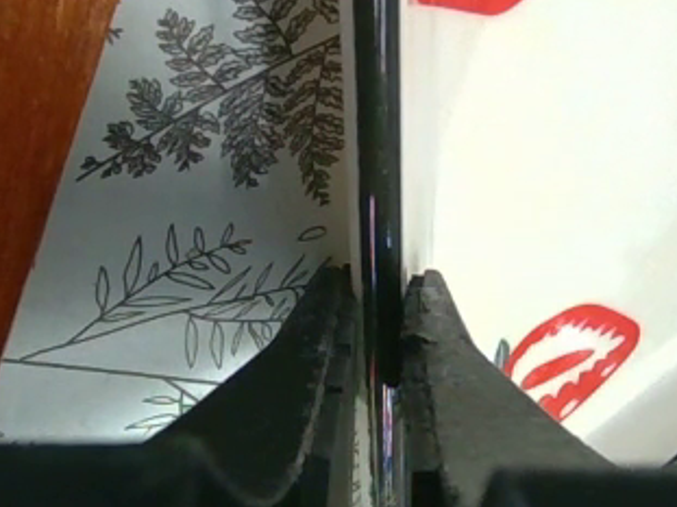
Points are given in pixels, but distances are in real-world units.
| distance from the spot at (x=168, y=209) to the spot at (x=628, y=1) | 8.4 centimetres |
| the spot at (x=255, y=214) depth estimate | 13.2 centimetres |
| depth reading for the spot at (x=168, y=209) | 12.2 centimetres |
| farthest of the spot at (x=547, y=42) and the spot at (x=606, y=172) | the spot at (x=606, y=172) |
| the spot at (x=564, y=338) vs the spot at (x=628, y=1) closest | the spot at (x=628, y=1) |
| the spot at (x=379, y=294) camera distance | 13.7 centimetres |
